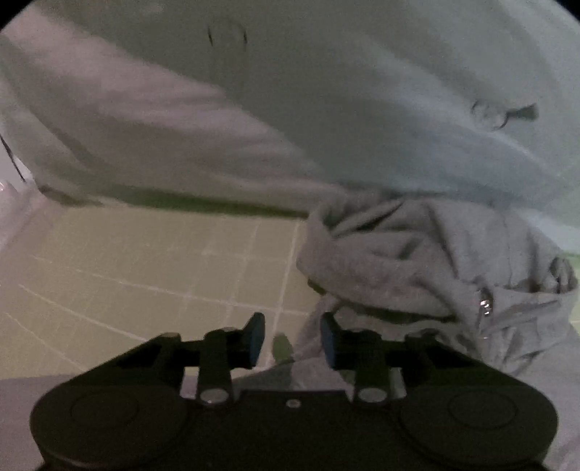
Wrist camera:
Question: Does the pale blue printed bedsheet @ [363, 109] fall at a range of less than 220 millimeters from the camera? If it isn't there, say "NOT_FOUND".
Answer: Yep.

Question: Point to the white grid, then give the depth in millimetres. If it isn't there, say "NOT_FOUND".
Answer: [145, 272], 217 millimeters

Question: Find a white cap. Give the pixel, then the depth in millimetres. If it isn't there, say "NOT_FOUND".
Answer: NOT_FOUND

